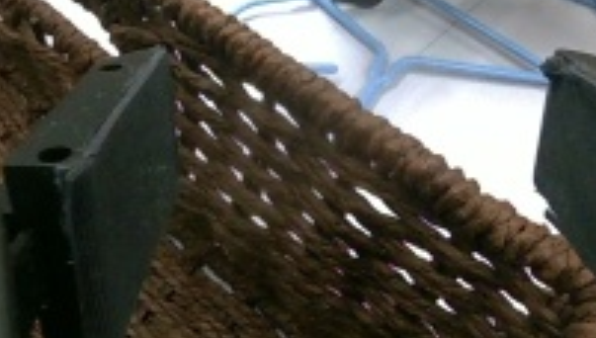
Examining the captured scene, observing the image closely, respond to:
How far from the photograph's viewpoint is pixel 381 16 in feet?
1.068

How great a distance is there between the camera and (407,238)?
0.475 ft

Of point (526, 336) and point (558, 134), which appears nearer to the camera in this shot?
point (558, 134)

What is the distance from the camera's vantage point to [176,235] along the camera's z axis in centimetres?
24.2

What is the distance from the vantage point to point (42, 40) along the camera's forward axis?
0.230 meters

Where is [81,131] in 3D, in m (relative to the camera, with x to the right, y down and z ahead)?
(-0.028, -0.005, 0.083)

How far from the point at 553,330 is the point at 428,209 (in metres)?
0.033

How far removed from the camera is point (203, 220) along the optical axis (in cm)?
21.6

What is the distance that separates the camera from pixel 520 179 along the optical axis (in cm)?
27.2

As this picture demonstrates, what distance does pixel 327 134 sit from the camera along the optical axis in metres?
0.144

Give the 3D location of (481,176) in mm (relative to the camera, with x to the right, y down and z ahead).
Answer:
(78, 3, 271)

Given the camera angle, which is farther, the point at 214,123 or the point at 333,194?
the point at 214,123

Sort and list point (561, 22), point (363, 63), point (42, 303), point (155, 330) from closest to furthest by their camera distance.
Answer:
point (42, 303) < point (155, 330) < point (363, 63) < point (561, 22)

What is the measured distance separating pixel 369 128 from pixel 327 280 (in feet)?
0.195

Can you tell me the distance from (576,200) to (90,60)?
0.551 ft

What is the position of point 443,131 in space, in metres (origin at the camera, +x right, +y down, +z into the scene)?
(0.065, -0.016, 0.284)

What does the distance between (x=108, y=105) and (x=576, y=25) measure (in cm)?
30.4

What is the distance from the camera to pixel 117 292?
0.086 meters

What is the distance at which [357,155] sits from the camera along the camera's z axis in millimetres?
140

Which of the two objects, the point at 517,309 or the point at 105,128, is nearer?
the point at 105,128

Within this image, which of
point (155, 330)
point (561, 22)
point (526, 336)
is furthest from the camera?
point (561, 22)

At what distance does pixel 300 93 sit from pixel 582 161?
64 millimetres

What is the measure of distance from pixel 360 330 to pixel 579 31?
0.227 m
